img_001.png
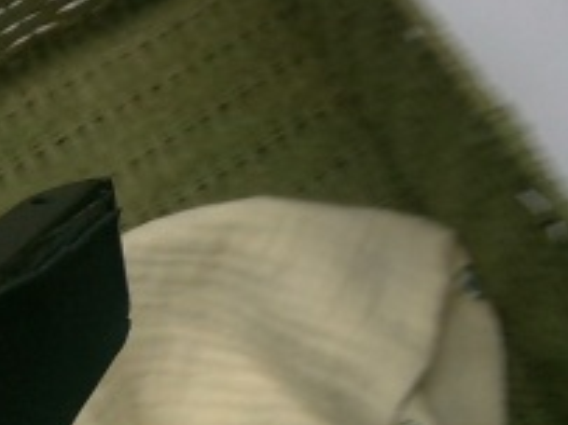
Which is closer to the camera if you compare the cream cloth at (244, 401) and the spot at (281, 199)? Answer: The cream cloth at (244, 401).
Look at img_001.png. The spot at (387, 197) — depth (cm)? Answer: 24.6 centimetres.
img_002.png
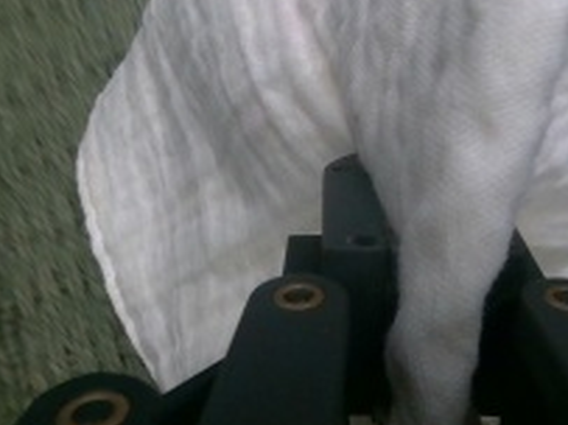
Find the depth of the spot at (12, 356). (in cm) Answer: 19.5 centimetres.
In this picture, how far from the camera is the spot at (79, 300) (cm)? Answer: 19.9 centimetres.
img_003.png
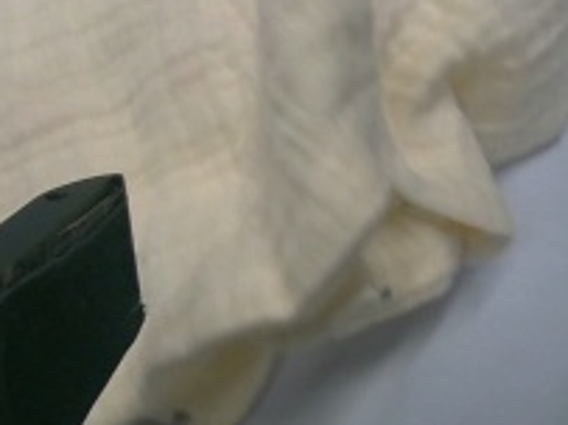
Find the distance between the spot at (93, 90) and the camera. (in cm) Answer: 19.4 centimetres.
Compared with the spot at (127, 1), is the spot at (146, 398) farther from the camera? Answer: No.
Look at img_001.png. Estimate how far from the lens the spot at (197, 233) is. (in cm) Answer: 24.1 centimetres.
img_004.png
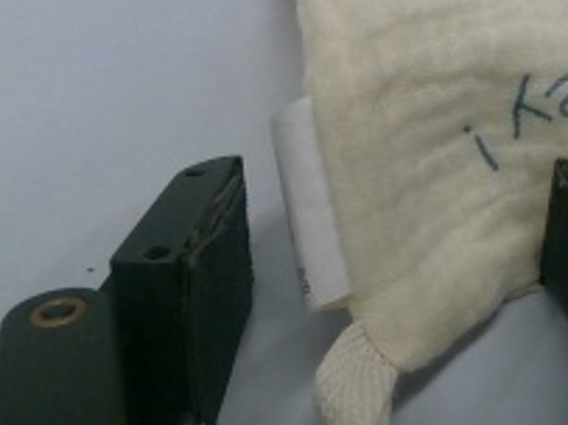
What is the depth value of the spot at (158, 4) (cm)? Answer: 14.2 centimetres.
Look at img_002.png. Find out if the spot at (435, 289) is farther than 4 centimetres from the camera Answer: Yes.
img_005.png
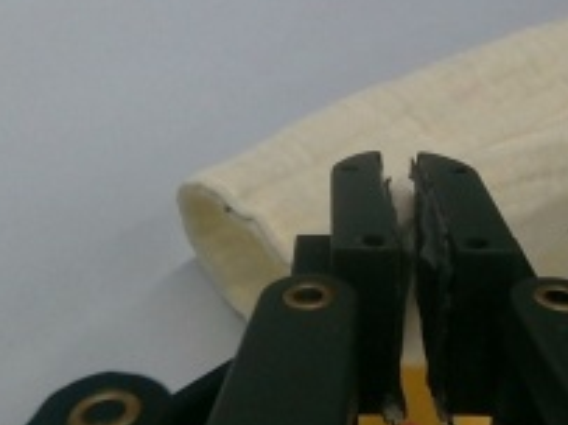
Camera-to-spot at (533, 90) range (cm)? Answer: 17.0 centimetres.
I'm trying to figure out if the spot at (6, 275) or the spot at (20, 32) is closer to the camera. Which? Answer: The spot at (6, 275).
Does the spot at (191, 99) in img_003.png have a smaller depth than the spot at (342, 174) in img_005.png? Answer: No.
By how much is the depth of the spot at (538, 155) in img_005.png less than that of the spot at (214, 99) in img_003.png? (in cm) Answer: 5.2 centimetres.
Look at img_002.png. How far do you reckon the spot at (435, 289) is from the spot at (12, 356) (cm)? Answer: 15.8 centimetres.
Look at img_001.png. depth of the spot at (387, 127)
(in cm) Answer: 22.1 centimetres.
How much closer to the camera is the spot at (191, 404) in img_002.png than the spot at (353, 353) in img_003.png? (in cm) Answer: 8.9 centimetres.
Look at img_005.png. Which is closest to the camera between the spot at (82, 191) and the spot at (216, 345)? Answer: The spot at (216, 345).
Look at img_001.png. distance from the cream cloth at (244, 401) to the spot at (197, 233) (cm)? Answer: 6.7 centimetres.
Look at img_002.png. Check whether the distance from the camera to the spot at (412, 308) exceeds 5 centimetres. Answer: Yes.
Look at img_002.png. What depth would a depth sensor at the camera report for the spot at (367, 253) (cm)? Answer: 8.5 centimetres.
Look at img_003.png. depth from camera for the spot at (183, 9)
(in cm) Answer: 20.4 centimetres.
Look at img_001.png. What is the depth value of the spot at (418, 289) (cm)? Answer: 22.2 centimetres.
